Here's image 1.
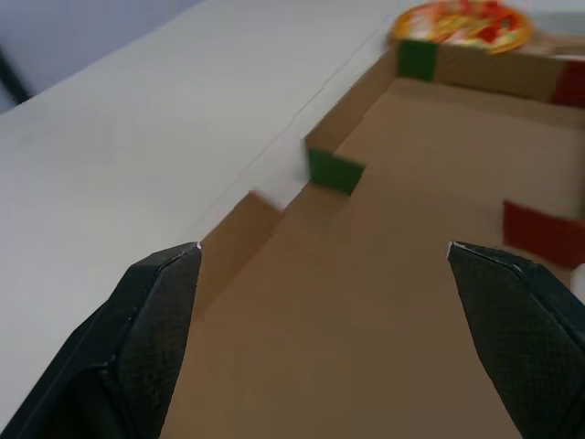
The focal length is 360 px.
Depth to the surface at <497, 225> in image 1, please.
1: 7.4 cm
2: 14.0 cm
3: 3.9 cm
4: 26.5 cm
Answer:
4
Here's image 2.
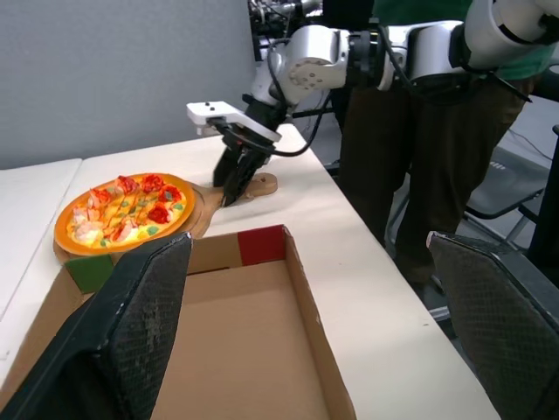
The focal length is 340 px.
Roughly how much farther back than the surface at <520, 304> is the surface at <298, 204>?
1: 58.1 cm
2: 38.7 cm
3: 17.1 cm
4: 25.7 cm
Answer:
2
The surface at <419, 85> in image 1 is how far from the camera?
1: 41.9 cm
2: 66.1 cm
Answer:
1
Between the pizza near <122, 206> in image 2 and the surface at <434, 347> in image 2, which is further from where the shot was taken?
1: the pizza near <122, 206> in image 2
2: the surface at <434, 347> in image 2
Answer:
1
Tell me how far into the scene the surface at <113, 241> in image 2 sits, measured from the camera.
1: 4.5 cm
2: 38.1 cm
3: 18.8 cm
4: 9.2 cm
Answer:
2
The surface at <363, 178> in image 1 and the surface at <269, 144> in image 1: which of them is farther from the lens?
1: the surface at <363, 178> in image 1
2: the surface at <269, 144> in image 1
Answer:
2
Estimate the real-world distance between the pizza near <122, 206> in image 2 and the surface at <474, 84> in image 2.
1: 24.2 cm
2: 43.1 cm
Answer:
2
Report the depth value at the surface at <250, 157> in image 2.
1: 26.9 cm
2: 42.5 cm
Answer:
2
